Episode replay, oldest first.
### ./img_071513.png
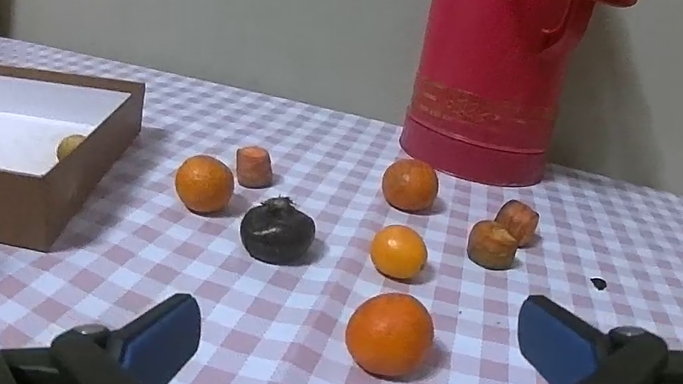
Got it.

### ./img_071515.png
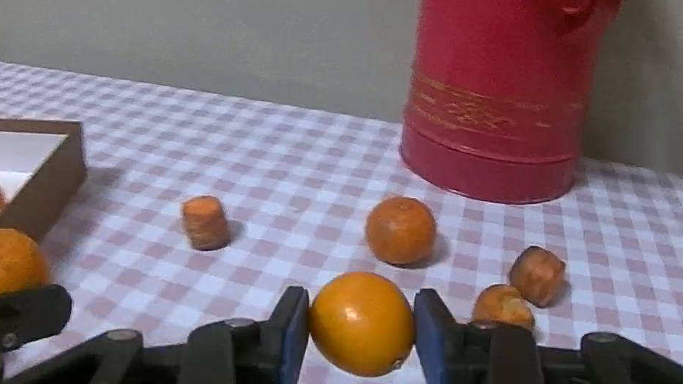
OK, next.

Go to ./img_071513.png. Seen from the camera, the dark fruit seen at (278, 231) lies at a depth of 30.4 centimetres.
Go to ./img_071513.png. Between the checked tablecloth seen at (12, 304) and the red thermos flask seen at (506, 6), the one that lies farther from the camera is the red thermos flask.
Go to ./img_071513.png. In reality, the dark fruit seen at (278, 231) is 4.3 centimetres wide.
